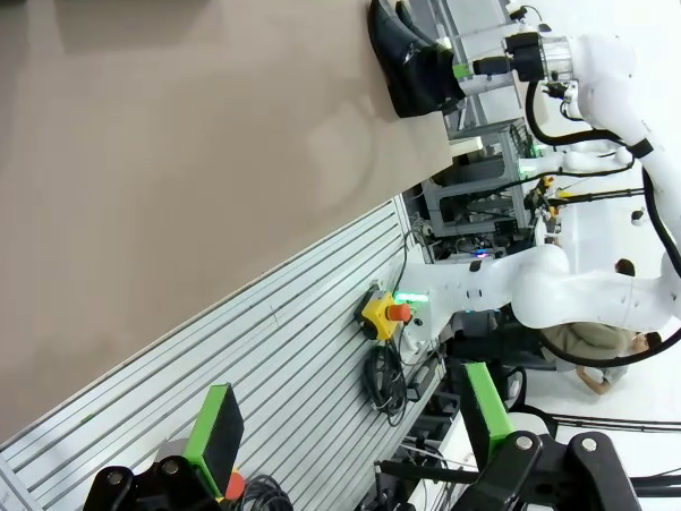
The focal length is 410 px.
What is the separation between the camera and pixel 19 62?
0.26m

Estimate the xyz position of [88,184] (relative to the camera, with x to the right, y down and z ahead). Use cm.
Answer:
(-22.5, -6.5, 31.9)

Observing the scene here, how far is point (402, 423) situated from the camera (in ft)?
3.17

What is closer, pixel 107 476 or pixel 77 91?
pixel 107 476

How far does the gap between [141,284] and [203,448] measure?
0.29 meters

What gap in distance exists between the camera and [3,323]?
9.75 inches

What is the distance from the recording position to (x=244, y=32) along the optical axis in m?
0.47

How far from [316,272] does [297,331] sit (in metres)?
0.12

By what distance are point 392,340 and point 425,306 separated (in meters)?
0.11

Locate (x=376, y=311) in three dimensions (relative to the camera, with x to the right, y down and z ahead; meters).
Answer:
(0.073, 0.112, 0.826)

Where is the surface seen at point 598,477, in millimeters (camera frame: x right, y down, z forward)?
(62, 52, 74)

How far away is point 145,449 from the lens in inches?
18.28

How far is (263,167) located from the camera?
0.49 metres

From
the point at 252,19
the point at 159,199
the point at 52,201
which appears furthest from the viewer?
the point at 252,19

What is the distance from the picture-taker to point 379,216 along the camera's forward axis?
95.8 centimetres

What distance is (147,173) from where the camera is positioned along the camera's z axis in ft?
1.21

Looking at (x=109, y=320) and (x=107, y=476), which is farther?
(x=109, y=320)

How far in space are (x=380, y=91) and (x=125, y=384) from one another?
25.74 inches

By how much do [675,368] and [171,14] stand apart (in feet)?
12.00

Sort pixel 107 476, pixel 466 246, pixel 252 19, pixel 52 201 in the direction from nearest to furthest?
pixel 107 476 < pixel 52 201 < pixel 252 19 < pixel 466 246

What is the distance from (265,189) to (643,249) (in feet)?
10.62

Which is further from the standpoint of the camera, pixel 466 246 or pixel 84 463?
pixel 466 246

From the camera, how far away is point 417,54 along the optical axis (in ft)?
2.32
